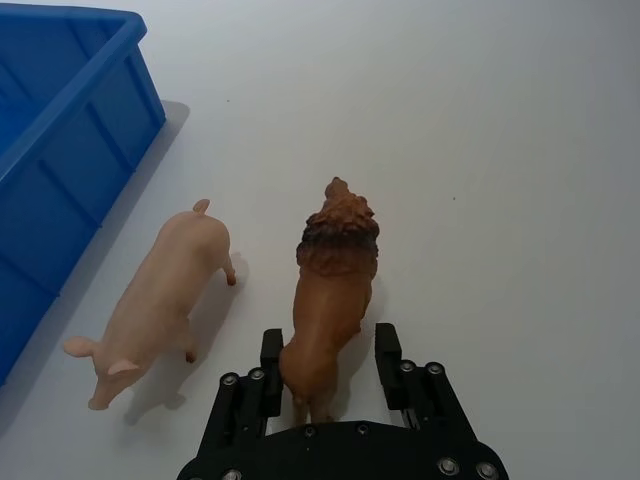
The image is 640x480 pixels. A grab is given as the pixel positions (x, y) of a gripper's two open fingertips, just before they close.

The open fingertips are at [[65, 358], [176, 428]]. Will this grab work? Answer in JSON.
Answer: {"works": true}

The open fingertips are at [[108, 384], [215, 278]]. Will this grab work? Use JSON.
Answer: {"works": false, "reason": "too_narrow"}

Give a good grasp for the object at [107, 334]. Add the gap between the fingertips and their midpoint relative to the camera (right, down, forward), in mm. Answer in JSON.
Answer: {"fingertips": [[112, 302], [224, 355]], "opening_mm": 65, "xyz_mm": [-71, 41, 184]}

